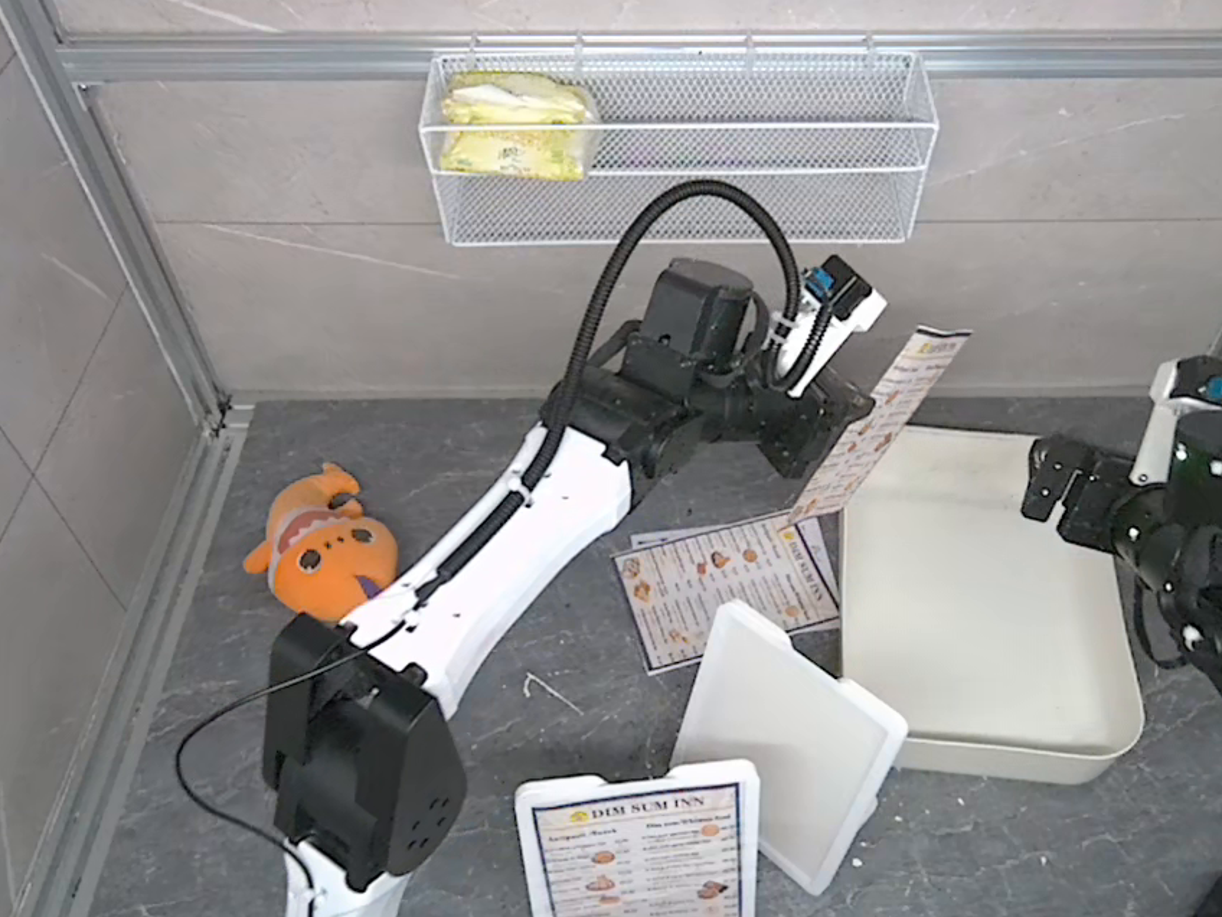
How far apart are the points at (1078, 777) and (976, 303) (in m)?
0.502
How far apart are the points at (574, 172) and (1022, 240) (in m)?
0.512
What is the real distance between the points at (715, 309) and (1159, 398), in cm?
31.8
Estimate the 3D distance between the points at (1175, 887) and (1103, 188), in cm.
66.3
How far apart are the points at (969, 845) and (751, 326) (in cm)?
50.6
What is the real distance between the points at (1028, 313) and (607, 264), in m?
0.714
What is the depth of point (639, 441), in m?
0.613
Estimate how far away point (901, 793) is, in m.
0.927
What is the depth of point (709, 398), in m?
0.690
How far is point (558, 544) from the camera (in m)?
0.596
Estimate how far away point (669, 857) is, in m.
0.755
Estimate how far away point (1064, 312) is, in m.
1.191
